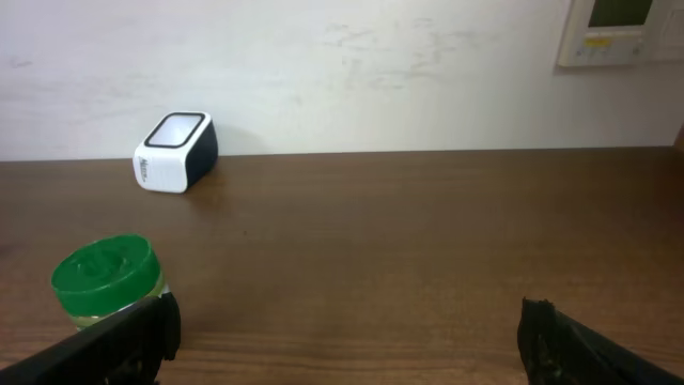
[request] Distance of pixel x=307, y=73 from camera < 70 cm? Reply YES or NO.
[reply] YES
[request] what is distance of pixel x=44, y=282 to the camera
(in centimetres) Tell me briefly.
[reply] Its depth is about 36.0 cm.
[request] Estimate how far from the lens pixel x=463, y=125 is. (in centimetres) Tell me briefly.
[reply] Looks like 60.8 cm.
